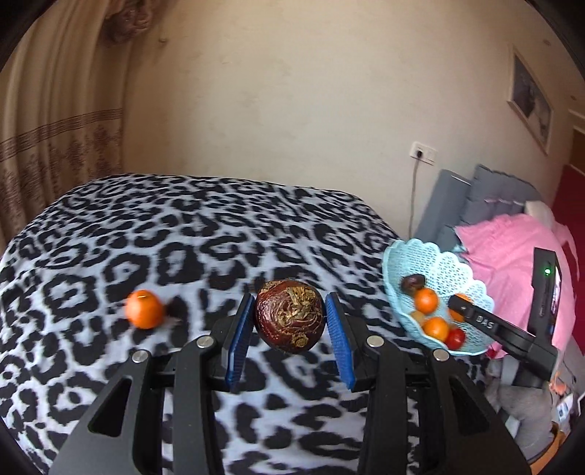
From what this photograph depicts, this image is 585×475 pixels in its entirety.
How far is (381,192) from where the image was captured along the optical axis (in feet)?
3.646

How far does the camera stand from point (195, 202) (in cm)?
39.3

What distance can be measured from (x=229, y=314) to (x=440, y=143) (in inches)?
53.26

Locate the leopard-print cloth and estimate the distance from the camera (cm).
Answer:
(146, 234), 28.2 cm

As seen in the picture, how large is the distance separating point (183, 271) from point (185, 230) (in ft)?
0.291

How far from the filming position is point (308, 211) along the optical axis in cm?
46.6

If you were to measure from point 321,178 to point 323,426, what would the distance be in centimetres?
102.2

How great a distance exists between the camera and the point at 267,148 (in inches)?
37.26

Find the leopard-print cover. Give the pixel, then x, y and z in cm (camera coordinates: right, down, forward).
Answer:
(183, 227), at (-16.6, -2.3, 32.4)

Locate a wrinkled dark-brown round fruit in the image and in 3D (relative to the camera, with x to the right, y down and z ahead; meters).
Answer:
(290, 316), at (0.000, 0.035, 0.100)

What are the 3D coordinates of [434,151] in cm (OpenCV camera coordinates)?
(81.5, -51.1, 100.5)

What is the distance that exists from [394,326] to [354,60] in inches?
42.05

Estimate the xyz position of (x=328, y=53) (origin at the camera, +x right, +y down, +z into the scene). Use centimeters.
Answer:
(17.3, -83.2, 72.8)

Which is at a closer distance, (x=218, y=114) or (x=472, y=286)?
(x=472, y=286)

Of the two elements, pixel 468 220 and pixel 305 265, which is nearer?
pixel 305 265

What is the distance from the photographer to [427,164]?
1047 mm

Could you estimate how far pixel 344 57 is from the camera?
0.740 m

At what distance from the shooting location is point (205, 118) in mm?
842

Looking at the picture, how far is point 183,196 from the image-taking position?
0.396m

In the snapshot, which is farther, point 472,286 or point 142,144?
point 142,144
